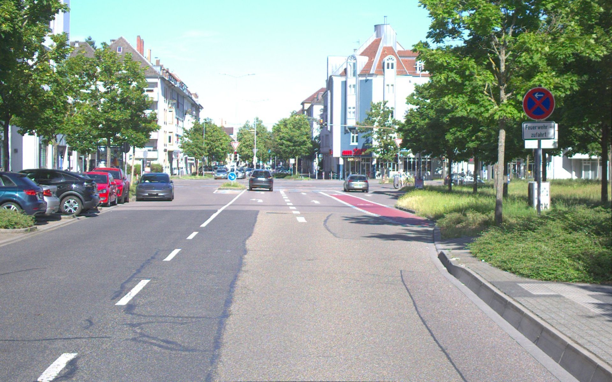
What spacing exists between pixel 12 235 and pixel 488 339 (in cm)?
1616

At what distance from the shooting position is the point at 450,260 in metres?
19.5

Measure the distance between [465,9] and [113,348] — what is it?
60.4 ft

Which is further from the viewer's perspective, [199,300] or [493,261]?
[493,261]

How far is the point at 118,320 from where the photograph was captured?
423 inches

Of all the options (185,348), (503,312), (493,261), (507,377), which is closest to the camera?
(507,377)

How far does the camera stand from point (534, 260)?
1498 cm

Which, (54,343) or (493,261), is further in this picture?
(493,261)

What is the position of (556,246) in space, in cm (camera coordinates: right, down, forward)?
(358, 83, 1550)

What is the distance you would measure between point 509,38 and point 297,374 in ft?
66.5

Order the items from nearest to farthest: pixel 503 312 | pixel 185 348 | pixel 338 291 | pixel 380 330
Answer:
pixel 185 348 < pixel 380 330 < pixel 503 312 < pixel 338 291

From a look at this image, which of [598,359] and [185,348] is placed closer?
[598,359]

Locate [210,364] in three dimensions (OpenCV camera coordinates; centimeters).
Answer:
(-72, 136, 843)

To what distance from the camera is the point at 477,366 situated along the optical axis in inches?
347

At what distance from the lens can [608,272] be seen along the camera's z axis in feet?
45.4

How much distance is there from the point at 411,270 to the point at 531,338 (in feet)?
21.3

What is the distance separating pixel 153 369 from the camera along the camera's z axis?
830 centimetres

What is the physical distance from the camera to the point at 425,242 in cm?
2421

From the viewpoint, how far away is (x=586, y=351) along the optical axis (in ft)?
28.6

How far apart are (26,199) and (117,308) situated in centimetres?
1817

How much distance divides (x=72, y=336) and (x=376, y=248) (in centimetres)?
1199

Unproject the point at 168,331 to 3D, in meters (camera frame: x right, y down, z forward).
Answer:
(-1.25, 1.32, 10.02)

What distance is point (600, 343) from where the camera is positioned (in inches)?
354
